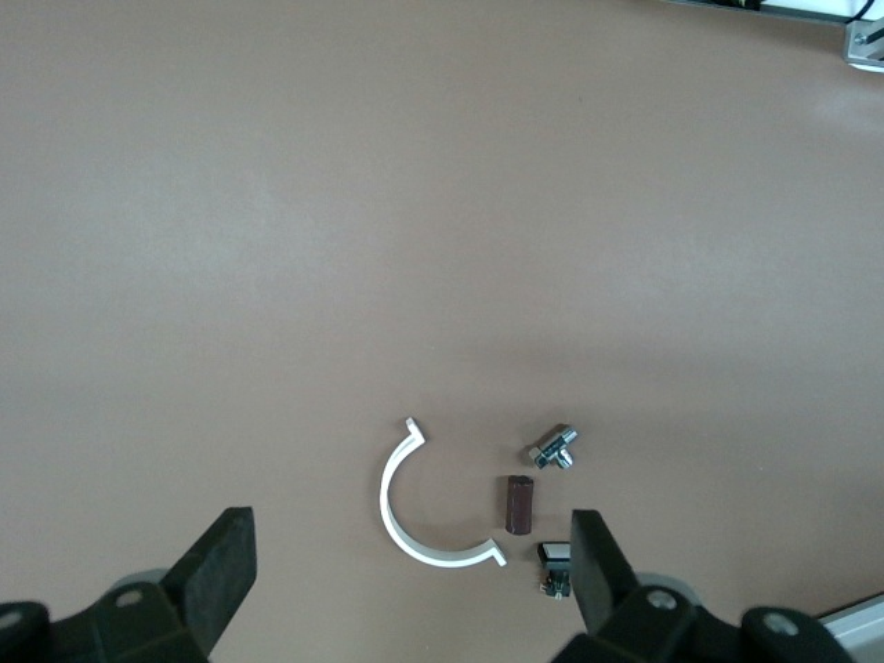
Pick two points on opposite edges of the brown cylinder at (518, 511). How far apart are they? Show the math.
Actual span ≈ 6.6 cm
Edges: (518, 535), (520, 475)
Apparent span = √((520 - 518)² + (535 - 475)²) = 60 px
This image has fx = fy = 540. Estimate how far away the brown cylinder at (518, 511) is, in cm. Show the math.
Distance from the camera = focal length × actual span / apparent span = 540 × 6.6 / 60 = 59.4 cm
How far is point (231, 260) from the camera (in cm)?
56.6
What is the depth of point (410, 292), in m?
0.59
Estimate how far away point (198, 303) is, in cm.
56.7
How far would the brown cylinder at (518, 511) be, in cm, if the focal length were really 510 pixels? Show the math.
Distance from the camera = focal length × actual span / apparent span = 510 × 6.6 / 60 = 56.1 cm
